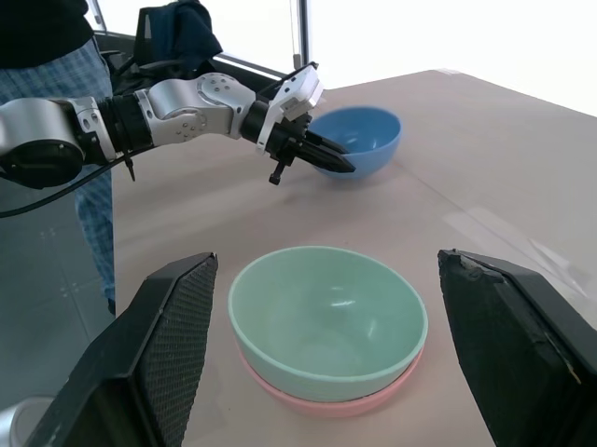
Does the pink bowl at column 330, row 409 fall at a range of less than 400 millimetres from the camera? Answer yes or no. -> yes
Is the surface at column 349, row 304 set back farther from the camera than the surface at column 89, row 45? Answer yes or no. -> no
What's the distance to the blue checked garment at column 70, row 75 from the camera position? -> It's roughly 790 millimetres from the lens.
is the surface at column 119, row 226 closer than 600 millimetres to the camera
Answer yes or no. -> yes
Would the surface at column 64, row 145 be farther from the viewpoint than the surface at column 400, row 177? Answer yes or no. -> no
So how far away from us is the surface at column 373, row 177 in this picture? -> It's about 496 millimetres away.
